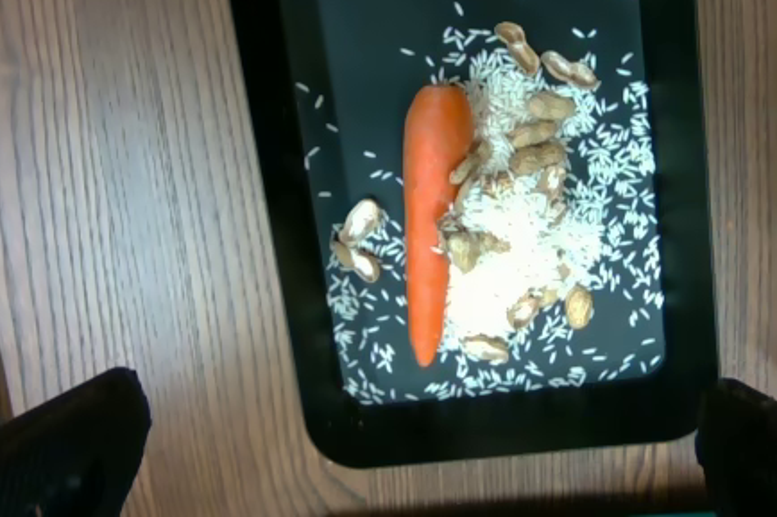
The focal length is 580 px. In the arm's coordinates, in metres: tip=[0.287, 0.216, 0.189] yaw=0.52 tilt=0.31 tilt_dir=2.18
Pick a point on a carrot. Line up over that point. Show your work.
Carrot: at (432, 213)
Spot straight below the gripper: (433, 219)
Offset right in the picture ≈ -0.001 m
Offset up in the picture ≈ 0.003 m
Picture right, in the arm's axes = (cos(yaw), sin(yaw)) = (cos(0.52), sin(0.52)) = (0.868, 0.497)
Picture up, in the arm's axes = (-sin(yaw), cos(yaw)) = (-0.497, 0.868)
Move = offset right × picture right + offset up × picture up = -0.001 × (0.868, 0.497) + 0.003 × (-0.497, 0.868) = (-0.002, 0.002) m
New position = tip + move = (0.287, 0.216) + (-0.002, 0.002) = (0.285, 0.218) m
Distance to move = √((-0.002)² + 0.002²) = 0.003 m
Lined up to begin with (within 0.02 m)? 0.003 < 0.02, so yes
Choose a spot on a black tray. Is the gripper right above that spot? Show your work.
Black tray: at (278, 151)
Spot straight below the gripper: (433, 219)
Offset right in the picture ≈ -0.076 m
Offset up in the picture ≈ 0.028 m
Picture right, in the arm's axes = (cos(yaw), sin(yaw)) = (cos(0.52), sin(0.52)) = (0.868, 0.497)
Picture up, in the arm's axes = (-sin(yaw), cos(yaw)) = (-0.497, 0.868)
Move = offset right × picture right + offset up × picture up = -0.076 × (0.868, 0.497) + 0.028 × (-0.497, 0.868) = (-0.080, -0.013) m
New position = tip + move = (0.287, 0.216) + (-0.080, -0.013) = (0.207, 0.203) m
Distance to move = √((-0.080)² + (-0.013)²) = 0.081 m
Lined up (within 0.02 m)? 0.081 ≥ 0.02, so no
